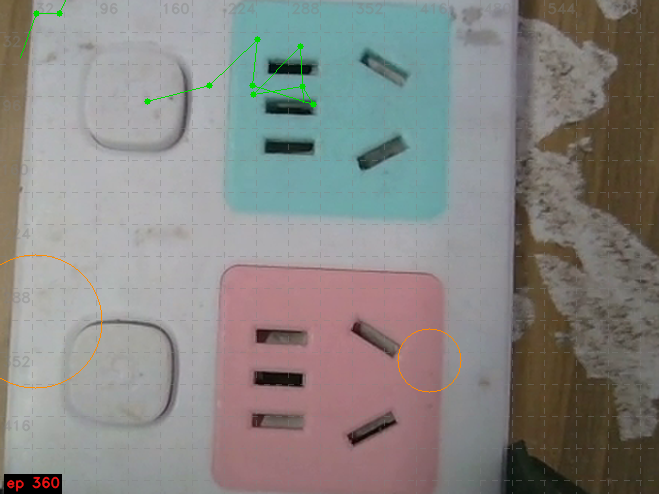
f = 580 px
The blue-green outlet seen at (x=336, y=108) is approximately 33 mm in width.
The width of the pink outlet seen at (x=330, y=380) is 33 mm.
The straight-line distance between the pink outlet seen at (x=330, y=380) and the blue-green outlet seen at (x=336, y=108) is 41 mm.
